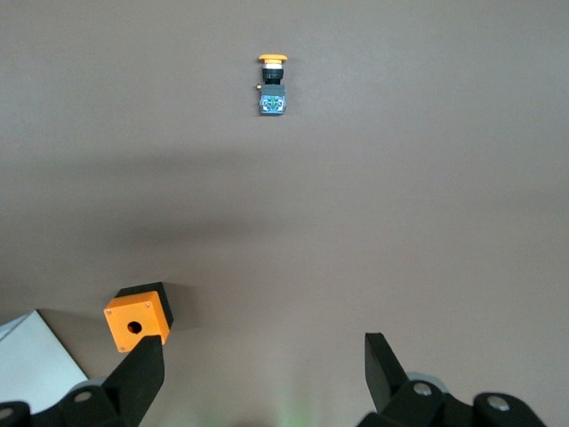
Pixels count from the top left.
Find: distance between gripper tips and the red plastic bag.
The camera can't see the red plastic bag from here.

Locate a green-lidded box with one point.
I can't spot any green-lidded box.

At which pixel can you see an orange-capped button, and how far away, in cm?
[273, 85], 46.1cm

